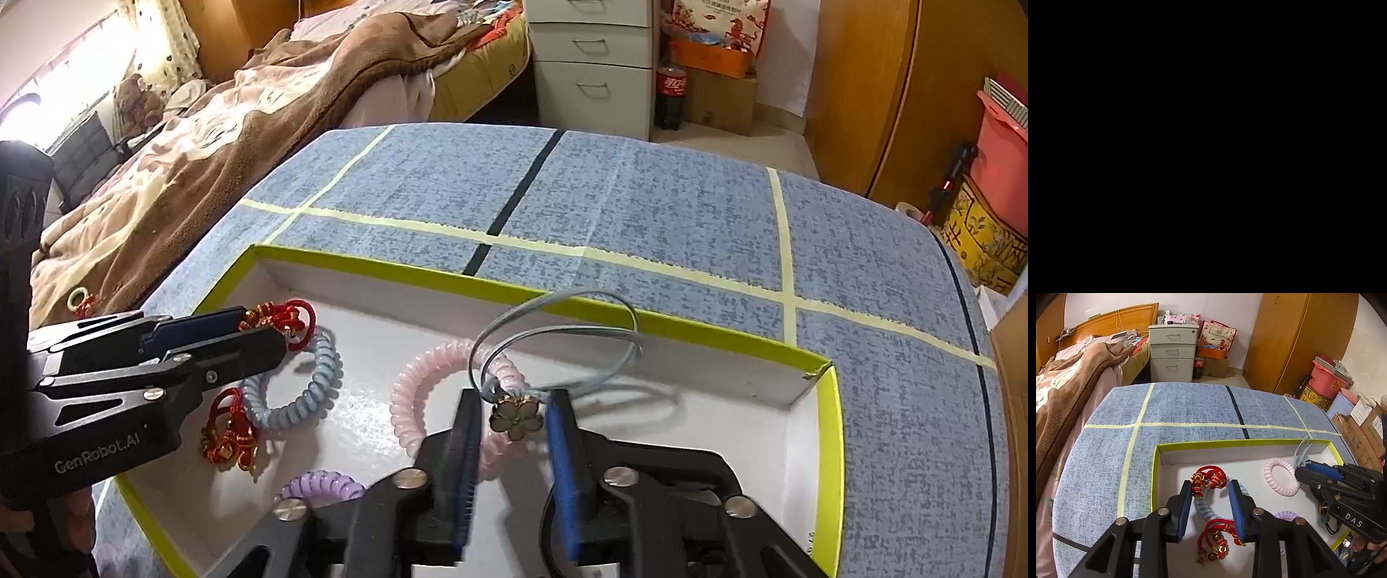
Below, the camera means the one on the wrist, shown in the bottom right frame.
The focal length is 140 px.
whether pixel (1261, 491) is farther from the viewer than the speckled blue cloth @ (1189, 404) No.
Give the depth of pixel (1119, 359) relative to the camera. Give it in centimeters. About 63.4 cm.
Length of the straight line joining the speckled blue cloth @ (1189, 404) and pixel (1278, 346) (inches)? About 40.9 in.
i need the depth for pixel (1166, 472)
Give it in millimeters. About 141 mm.
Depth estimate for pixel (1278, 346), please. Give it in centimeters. About 85.0 cm.
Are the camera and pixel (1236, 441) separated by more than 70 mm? Yes.
